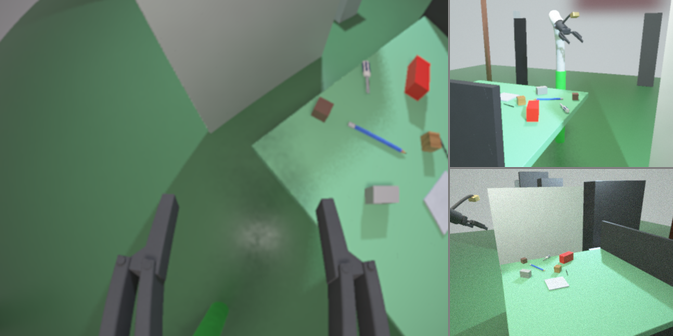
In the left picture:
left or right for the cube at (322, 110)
From what I can see, right.
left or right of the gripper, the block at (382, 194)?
Right, as far as I can tell.
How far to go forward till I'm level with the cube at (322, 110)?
Estimated 27.5 centimetres.
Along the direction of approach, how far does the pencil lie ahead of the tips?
Roughly 24.5 centimetres ahead of the tips.
